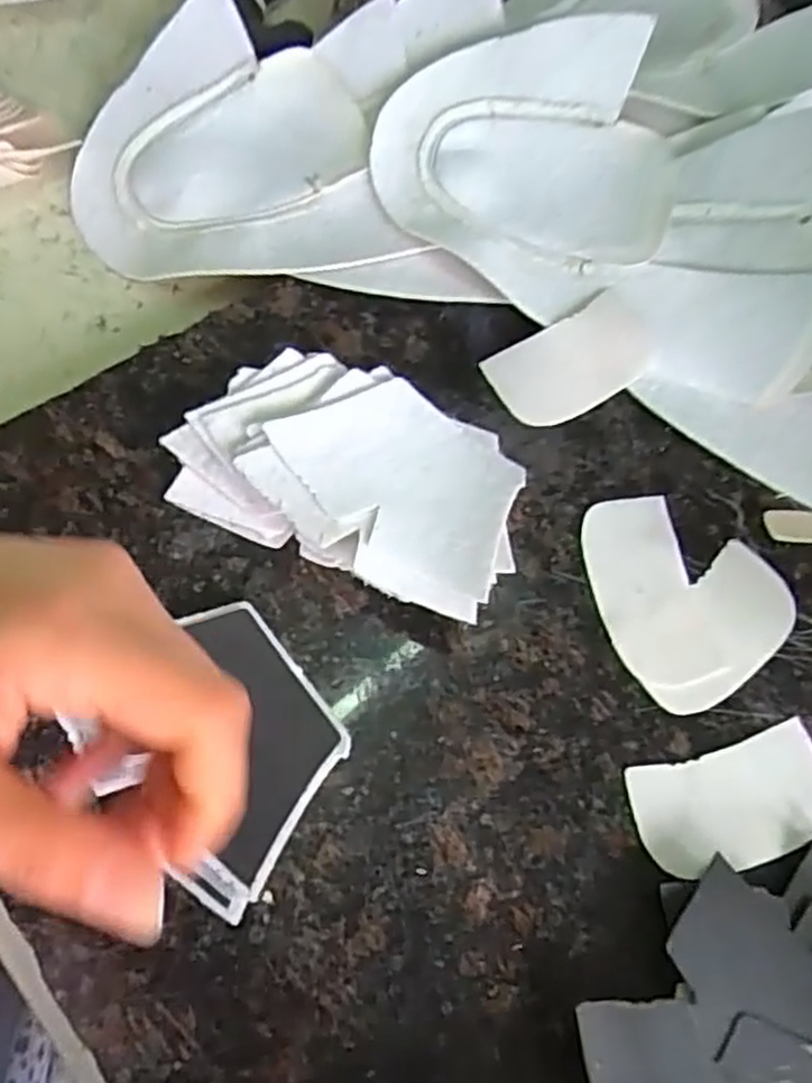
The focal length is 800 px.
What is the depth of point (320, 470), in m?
0.319
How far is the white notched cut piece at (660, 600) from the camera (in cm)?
34.8
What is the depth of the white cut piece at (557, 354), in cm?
37.9
